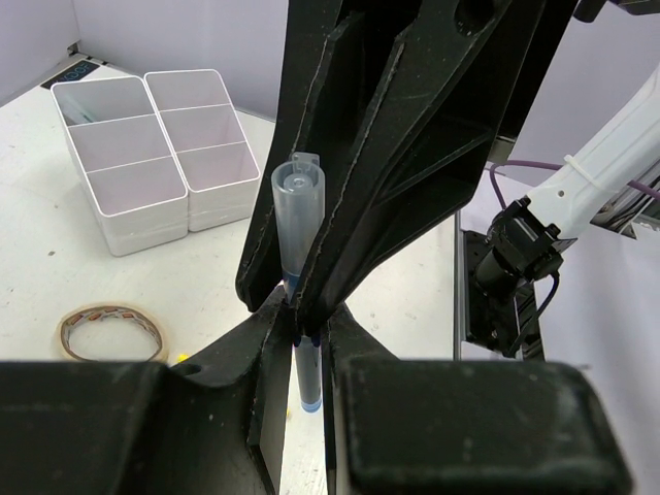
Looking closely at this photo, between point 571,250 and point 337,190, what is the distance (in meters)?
0.725

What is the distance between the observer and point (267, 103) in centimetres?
75.2

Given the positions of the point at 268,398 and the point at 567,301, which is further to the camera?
the point at 567,301

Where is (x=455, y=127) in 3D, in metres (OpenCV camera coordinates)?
(0.039, -0.036, 0.118)

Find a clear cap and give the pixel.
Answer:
(297, 206)

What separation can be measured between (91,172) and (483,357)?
0.495 m

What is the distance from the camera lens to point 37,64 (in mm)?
668

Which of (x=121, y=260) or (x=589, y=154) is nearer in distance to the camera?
(x=589, y=154)

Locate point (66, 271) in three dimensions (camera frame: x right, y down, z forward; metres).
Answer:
(-0.282, 0.023, 0.442)

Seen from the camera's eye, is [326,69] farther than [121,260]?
No

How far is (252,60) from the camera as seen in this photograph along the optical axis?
701mm

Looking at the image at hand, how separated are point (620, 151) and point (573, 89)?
314 millimetres

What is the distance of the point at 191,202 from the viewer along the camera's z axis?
47.1 cm

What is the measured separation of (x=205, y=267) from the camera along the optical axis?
48.8 cm

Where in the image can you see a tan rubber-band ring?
[111,330]

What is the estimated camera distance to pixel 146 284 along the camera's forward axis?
0.455 meters

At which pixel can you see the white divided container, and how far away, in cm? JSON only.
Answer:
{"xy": [155, 155], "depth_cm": 47.5}

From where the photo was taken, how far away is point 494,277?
535mm

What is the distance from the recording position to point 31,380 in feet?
0.110

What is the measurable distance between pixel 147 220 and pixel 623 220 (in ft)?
2.624
